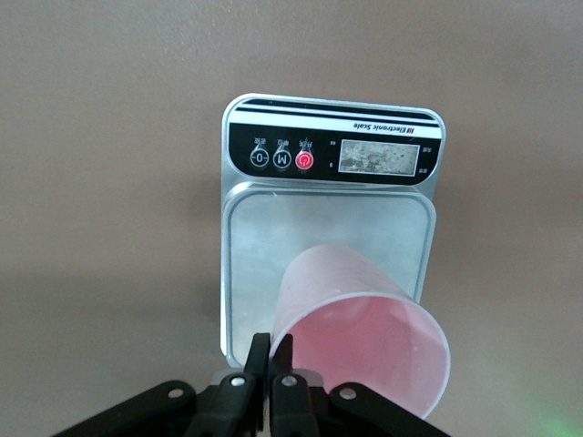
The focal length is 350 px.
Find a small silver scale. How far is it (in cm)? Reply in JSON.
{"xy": [321, 172], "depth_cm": 23.4}
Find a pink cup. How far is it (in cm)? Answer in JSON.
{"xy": [359, 330], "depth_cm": 20.6}
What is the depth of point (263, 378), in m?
0.131
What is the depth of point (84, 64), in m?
0.213
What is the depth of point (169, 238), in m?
0.257
